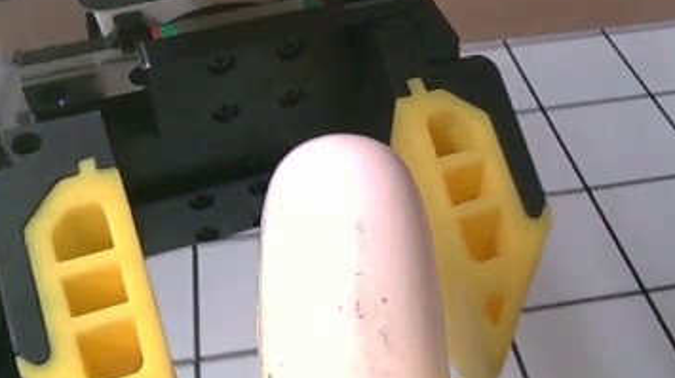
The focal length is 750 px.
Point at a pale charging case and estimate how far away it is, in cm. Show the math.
Location: (345, 287)
Edges: (259, 356), (446, 335)
Size in pixels = √((446 - 259)² + (356 - 335)²) = 188 px
Physical size ≈ 2.2 cm
Distance from the camera = focal length × physical size / size in pixels = 750 × 2.2 / 188 = 8.8 cm
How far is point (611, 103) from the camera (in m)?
0.66
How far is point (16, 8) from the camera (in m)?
0.71
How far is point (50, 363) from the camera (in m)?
0.13
